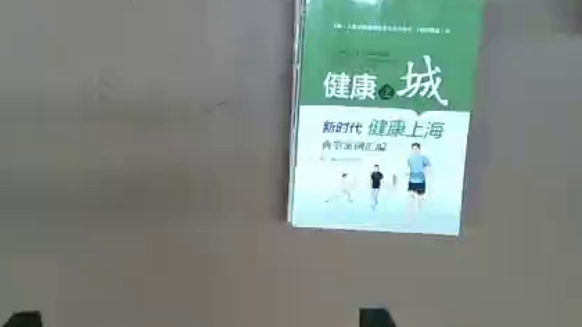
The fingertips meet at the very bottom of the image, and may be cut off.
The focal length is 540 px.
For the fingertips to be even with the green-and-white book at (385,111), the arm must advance 15.2 inches.
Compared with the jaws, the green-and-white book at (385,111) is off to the right.
